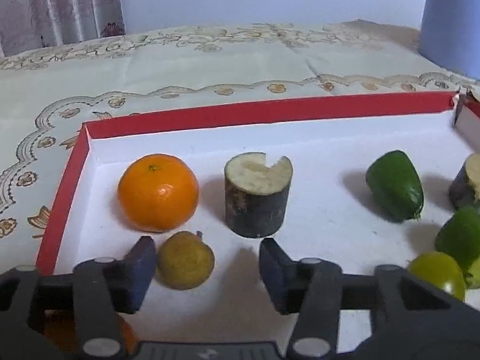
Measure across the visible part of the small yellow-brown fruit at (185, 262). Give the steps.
Actual size ≈ 2.8 cm
Edge pixels: (185, 231), (185, 290)
Size in the image = 290 - 231 = 59 px
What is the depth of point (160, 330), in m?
0.146
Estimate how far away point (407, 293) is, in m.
0.080
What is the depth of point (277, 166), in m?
0.182
